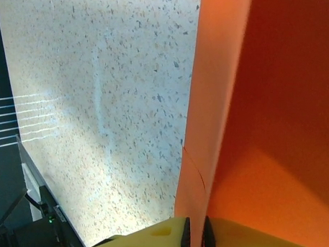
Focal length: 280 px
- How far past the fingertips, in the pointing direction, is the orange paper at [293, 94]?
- approx. 1.5 centimeters
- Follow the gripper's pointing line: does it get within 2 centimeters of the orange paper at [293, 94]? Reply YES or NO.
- NO
